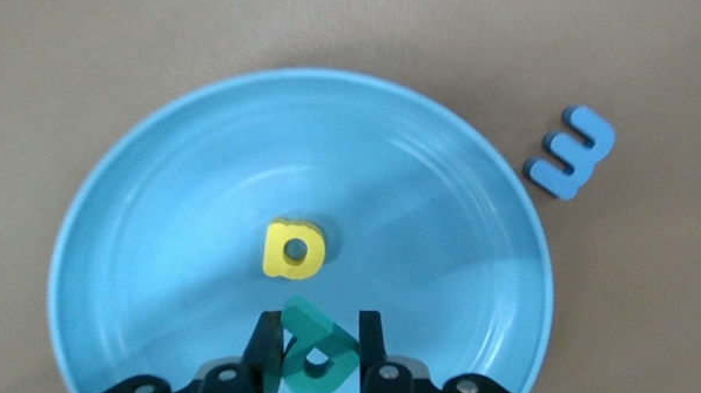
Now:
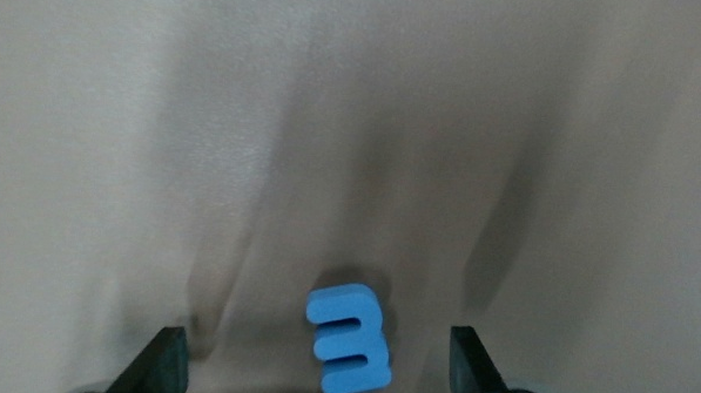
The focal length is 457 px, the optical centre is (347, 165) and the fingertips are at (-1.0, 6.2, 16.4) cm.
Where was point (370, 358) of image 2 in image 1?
[576, 172]
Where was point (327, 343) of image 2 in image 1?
[564, 142]
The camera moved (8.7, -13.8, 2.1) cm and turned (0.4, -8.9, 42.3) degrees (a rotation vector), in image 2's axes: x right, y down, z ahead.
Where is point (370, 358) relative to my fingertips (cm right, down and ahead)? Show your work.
Same point in image 1: (576, 172)
Lens distortion: small
Without the rotation = (576, 172) rotated by (-0.4, 8.9, -42.3) degrees = (605, -21)
Disparity in y = -21 - 358 = -379 px
Pixels from centre = -21 - 165 = -186 px
Depth = (focal length · move down - pixels from centre · move ahead) / disparity = (457 · (-13.8) - (-186) · 2.1) / (-379) = (-6306.6 - (-390.6)) / (-379) = -5916 / (-379) = 15.6 cm
Right of the camera = (x - centre x) · depth / focal length = (370 - 347) · 15.6 / 457 = 0.8 cm
Down from the camera = (y - centre y) · depth / focal length = (358 - 165) · 15.6 / 457 = 6.6 cm
From the fingertips = (right, down, depth) - fingertips = (0.8, 6.6, 15.6) - (-1.0, 6.2, 16.4) = (1.8, 0.4, -0.8) cm
Would closing now pinch that exact spot? yes
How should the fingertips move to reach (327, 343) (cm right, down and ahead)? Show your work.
Same point in image 1: (564, 142)
Lens distortion: small
Without the rotation = (564, 142) rotated by (-0.4, 8.9, -42.3) degrees = (572, -34)
Disparity in y = -34 - 343 = -377 px
Pixels from centre = -34 - 165 = -199 px
Depth = (focal length · move down - pixels from centre · move ahead) / disparity = (457 · (-13.8) - (-199) · 2.1) / (-377) = (-6306.6 - (-417.9)) / (-377) = -5888.7 / (-377) = 15.6 cm
Right of the camera = (x - centre x) · depth / focal length = (327 - 347) · 15.6 / 457 = -0.7 cm
Down from the camera = (y - centre y) · depth / focal length = (343 - 165) · 15.6 / 457 = 6.1 cm
From the fingertips = (right, down, depth) - fingertips = (-0.7, 6.1, 15.6) - (-1.0, 6.2, 16.4) = (0.3, -0.1, -0.8) cm
Would closing now pinch that exact spot? yes
